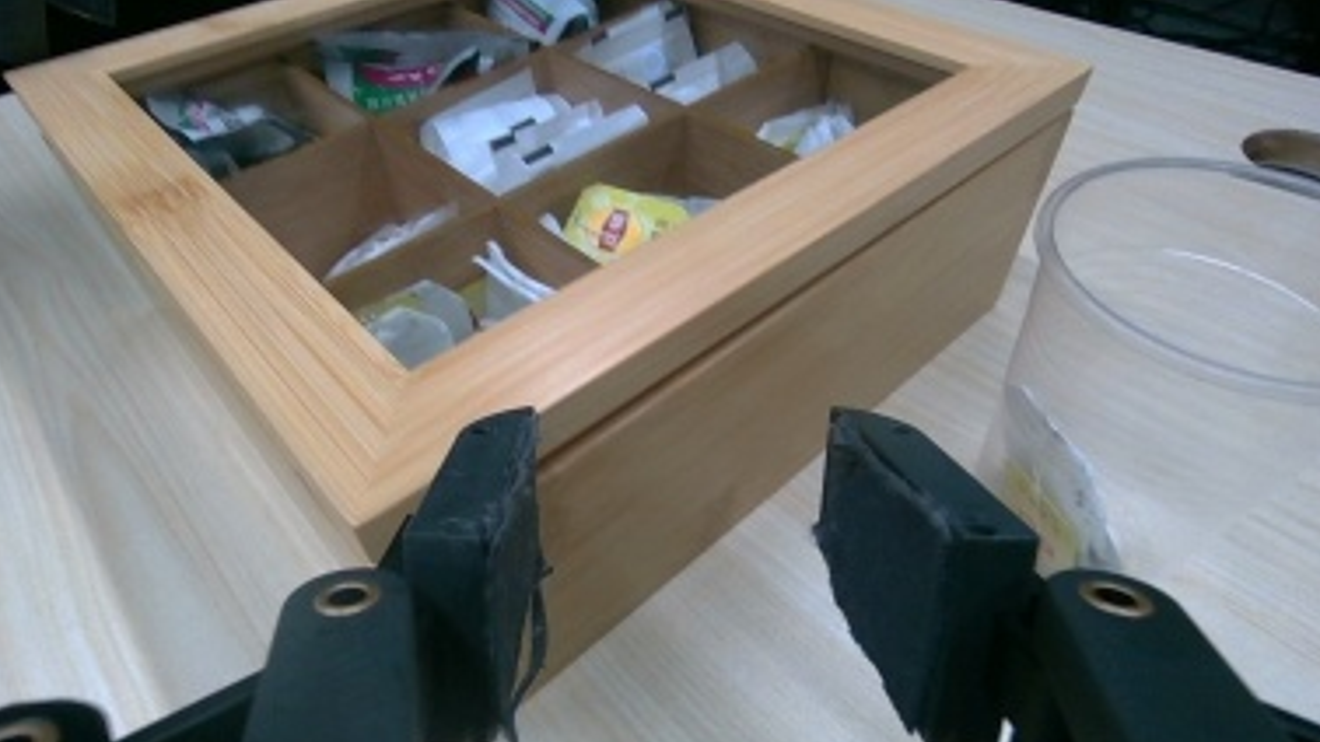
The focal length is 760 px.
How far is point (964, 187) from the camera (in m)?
0.197
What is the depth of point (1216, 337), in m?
0.170
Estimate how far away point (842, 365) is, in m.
0.207
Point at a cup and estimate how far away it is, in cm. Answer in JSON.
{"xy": [1181, 390], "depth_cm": 13.0}
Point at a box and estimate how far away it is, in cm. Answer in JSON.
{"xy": [772, 313], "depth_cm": 16.6}
